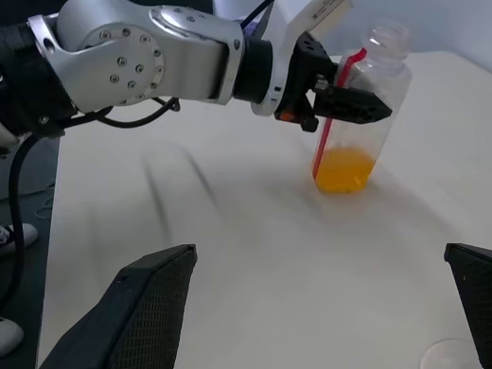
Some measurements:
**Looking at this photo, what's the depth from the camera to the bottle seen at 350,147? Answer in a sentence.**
The depth of the bottle seen at 350,147 is 33.6 cm.

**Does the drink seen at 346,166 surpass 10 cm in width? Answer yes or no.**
No

